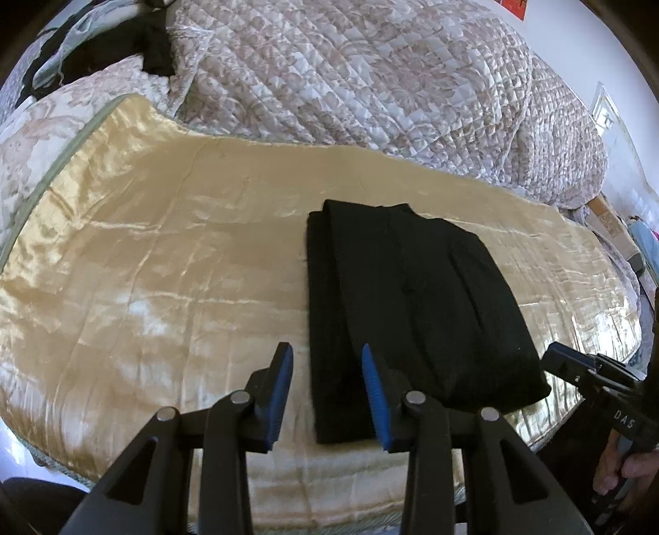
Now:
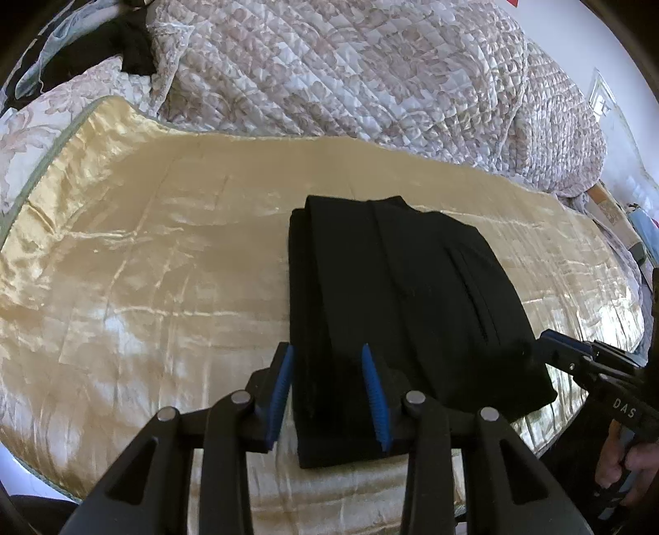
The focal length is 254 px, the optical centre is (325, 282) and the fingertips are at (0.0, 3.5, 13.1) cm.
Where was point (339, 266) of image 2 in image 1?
[354, 263]
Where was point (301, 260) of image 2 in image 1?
[320, 257]
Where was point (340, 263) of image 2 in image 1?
[356, 261]
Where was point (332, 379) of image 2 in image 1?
[348, 361]
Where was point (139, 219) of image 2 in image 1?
[163, 213]
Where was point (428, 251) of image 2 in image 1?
[433, 254]
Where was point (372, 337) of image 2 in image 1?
[384, 331]
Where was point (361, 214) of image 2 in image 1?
[377, 219]
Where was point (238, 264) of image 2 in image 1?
[260, 259]
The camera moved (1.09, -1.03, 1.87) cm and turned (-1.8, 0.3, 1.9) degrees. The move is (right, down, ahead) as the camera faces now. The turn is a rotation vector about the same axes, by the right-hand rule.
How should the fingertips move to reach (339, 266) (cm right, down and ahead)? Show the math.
Match in image 1: (354, 263)
Lens distortion: small
Without the rotation = (354, 263) rotated by (1.8, -0.3, -1.9) degrees = (352, 254)
Parallax in x = 352 - 339 = 13 px
Pixels from centre = 352 - 325 = 27 px
Depth = (focal length × move right - pixels from centre × move ahead) / parallax = (254 × 1.09 - 27 × 1.87) / 13 = (276.86 - 50.49) / 13 = 226.37 / 13 = 17.4 cm
Right of the camera = (x - centre x) × depth / focal length = (339 - 325) × 17.4 / 254 = 1.0 cm
Down from the camera = (y - centre y) × depth / focal length = (266 - 282) × 17.4 / 254 = -1.1 cm
Offset = (right, down, depth) - fingertips = (1.0, -1.1, 17.4) - (0.0, 3.5, 13.1) = (1.0, -4.6, 4.3) cm
Would closing now pinch that exact spot? no
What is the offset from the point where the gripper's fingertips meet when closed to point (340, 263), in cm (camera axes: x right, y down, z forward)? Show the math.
Match in image 1: (356, 261)
Lens distortion: small
Without the rotation = (356, 261) rotated by (1.8, -0.3, -1.9) degrees = (354, 252)
Parallax in x = 354 - 340 = 14 px
Pixels from centre = 354 - 325 = 29 px
Depth = (focal length × move right - pixels from centre × move ahead) / parallax = (254 × 1.09 - 29 × 1.87) / 14 = (276.86 - 54.23) / 14 = 222.63 / 14 = 15.9 cm
Right of the camera = (x - centre x) × depth / focal length = (340 - 325) × 15.9 / 254 = 0.9 cm
Down from the camera = (y - centre y) × depth / focal length = (263 - 282) × 15.9 / 254 = -1.2 cm
Offset = (right, down, depth) - fingertips = (0.9, -1.2, 15.9) - (0.0, 3.5, 13.1) = (0.9, -4.7, 2.8) cm
Would closing now pinch that exact spot? no
